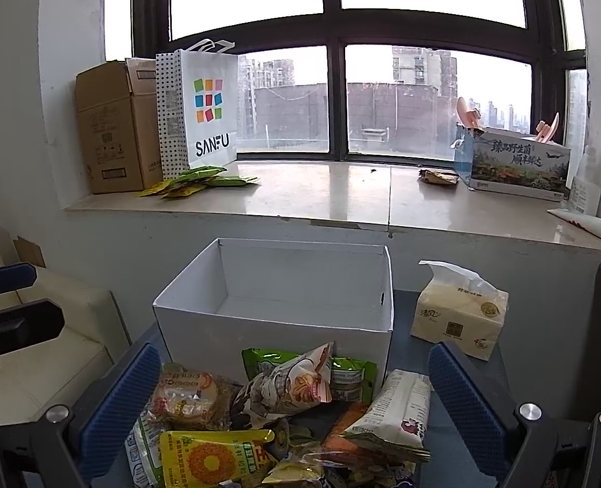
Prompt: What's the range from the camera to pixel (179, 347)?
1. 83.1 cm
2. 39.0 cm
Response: 2

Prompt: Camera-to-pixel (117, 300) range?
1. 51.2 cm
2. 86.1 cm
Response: 2

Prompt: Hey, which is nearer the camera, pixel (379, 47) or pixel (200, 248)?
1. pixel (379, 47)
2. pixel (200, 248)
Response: 2

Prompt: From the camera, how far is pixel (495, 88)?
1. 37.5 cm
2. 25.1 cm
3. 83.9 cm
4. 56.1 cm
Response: 3

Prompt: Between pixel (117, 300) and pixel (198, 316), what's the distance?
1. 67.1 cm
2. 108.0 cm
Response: 1

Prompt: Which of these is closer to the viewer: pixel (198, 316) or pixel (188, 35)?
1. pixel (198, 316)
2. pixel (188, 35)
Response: 1

